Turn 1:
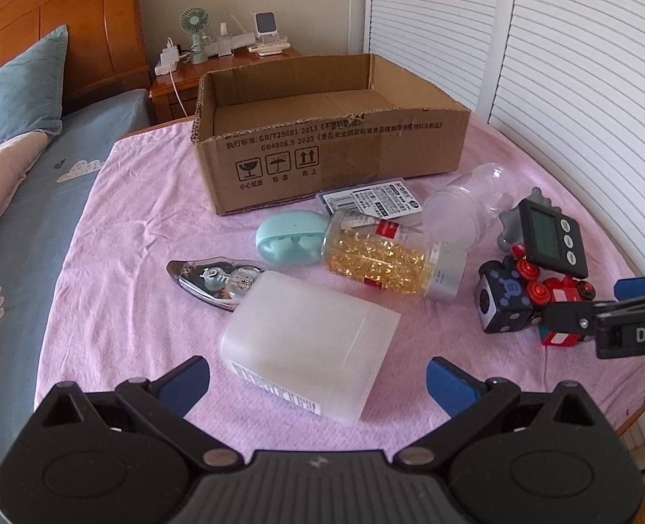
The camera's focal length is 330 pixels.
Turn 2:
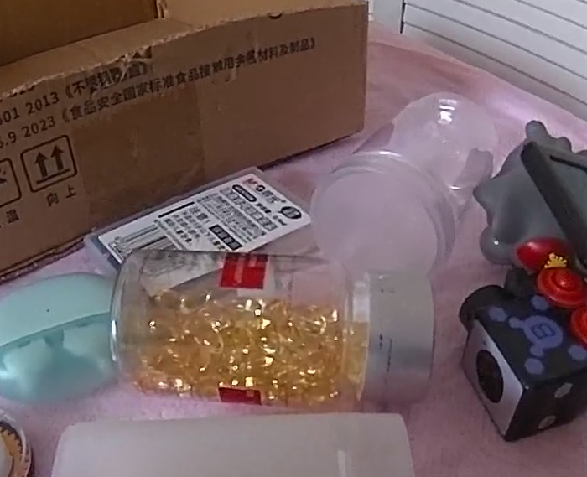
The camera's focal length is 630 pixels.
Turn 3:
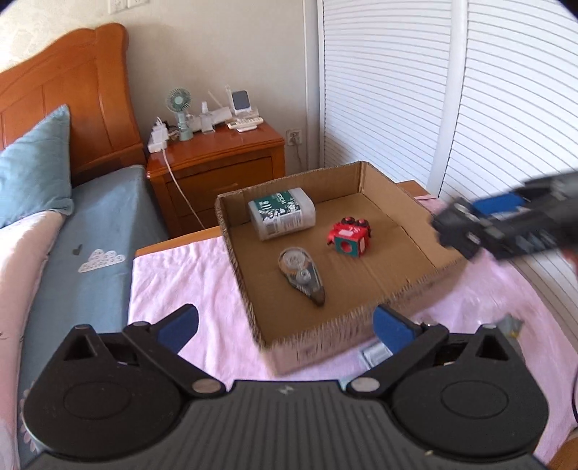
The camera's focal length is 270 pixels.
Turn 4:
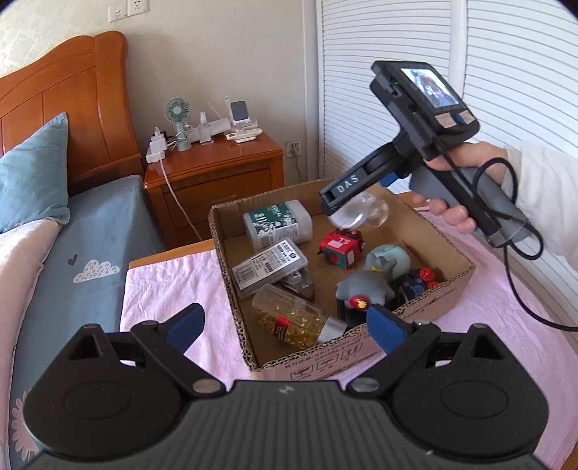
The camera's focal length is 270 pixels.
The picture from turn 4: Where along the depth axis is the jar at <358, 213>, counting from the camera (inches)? Roughly 10.0 in.
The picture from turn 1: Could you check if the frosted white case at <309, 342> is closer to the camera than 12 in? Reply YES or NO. YES
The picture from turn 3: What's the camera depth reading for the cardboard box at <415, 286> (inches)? 9.1 in or so.
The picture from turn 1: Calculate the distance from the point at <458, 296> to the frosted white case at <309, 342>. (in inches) I'd say 4.9 in.
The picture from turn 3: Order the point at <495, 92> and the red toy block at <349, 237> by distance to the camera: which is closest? The red toy block at <349, 237> is closer to the camera.
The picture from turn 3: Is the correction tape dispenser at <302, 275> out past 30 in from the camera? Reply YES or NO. NO
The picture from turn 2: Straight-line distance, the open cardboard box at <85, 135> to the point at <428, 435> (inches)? It's about 6.6 in.
